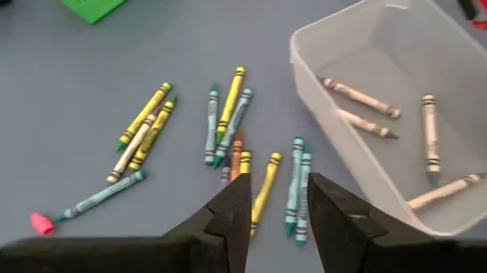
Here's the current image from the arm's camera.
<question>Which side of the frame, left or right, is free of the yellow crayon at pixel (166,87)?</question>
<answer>right</answer>
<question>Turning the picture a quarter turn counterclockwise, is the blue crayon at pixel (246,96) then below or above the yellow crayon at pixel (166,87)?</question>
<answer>above</answer>
